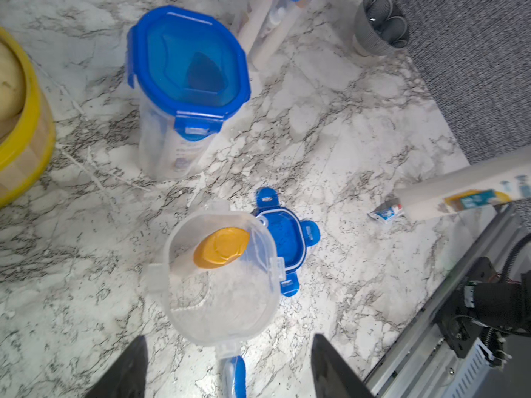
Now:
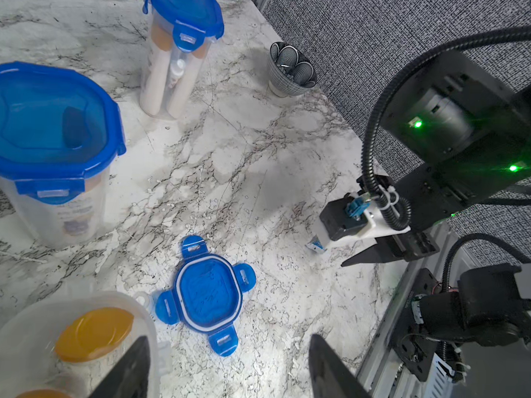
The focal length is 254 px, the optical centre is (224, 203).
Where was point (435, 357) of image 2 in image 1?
[477, 340]
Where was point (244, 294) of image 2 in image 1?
[307, 248]
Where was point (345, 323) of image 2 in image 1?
[395, 292]
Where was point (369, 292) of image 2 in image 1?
[422, 269]
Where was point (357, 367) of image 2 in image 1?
[400, 331]
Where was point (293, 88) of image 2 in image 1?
[382, 46]
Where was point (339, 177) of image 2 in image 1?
[411, 151]
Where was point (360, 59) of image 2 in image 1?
[462, 17]
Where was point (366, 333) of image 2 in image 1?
[413, 305]
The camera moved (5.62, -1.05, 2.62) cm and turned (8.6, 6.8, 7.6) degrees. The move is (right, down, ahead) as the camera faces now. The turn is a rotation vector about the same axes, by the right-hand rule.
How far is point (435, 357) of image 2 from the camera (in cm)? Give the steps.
In image 1: (477, 340)
Lens distortion: small, but non-square pixels can throw off triangulation
Depth by eye ≈ 41.0 cm
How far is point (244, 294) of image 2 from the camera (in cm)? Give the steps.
In image 1: (307, 248)
Lens distortion: small
With the camera's turn undone = (307, 248) rotated by (-8.6, -6.8, -7.6) degrees = (285, 277)
Disparity in x = 285 - 244 = 41 px
Pixels from centre = 285 - 224 = 61 px
Depth = (focal length * move right - pixels from centre * move ahead) / disparity = (254 * 5.62 - 61 * 2.62) / 41 = (1427.48 - 159.82) / 41 = 1267.66 / 41 = 30.9 cm
